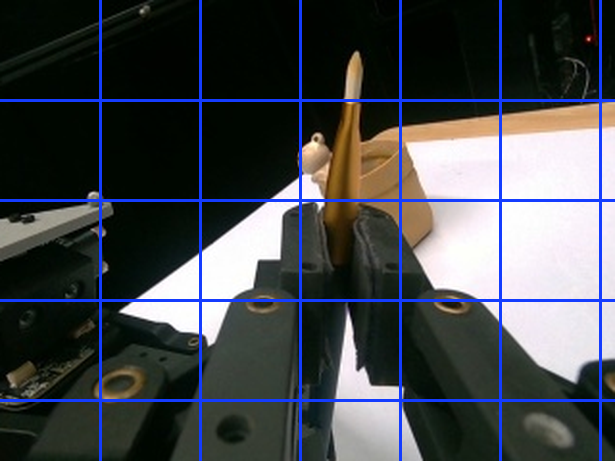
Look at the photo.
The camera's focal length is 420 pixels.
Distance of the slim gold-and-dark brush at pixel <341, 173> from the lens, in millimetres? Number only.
96
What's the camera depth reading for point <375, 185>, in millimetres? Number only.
297
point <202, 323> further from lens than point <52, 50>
Nope.
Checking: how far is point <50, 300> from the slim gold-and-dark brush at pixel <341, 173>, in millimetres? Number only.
126
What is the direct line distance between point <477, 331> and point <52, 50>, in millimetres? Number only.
1113
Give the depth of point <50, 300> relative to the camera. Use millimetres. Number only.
155
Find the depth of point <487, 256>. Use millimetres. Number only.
284
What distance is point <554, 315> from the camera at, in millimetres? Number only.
220
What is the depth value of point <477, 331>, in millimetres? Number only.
64
